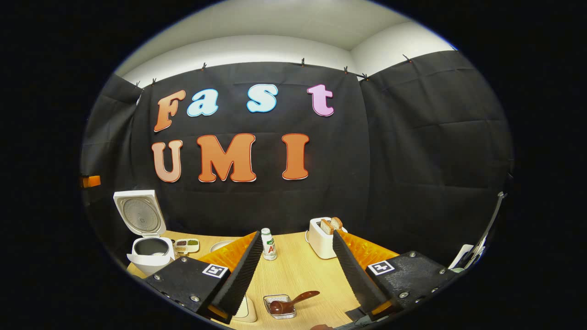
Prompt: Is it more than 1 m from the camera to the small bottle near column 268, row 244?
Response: nope

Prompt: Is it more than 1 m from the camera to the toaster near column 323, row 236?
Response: nope

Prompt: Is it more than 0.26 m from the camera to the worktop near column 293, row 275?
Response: yep

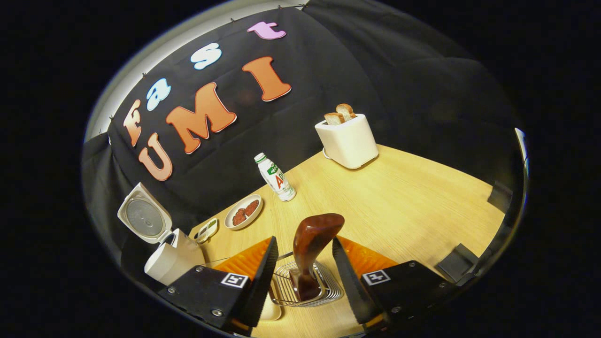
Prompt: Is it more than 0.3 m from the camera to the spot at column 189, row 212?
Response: yep

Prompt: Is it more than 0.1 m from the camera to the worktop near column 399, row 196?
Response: yep

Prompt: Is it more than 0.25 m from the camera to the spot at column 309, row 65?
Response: yep

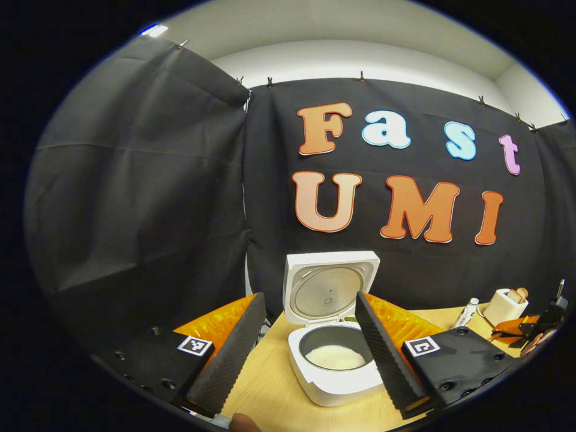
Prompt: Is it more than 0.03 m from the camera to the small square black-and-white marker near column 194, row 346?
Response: yep

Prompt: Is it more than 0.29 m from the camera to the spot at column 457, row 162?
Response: yep

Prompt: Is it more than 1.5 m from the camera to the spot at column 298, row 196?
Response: nope

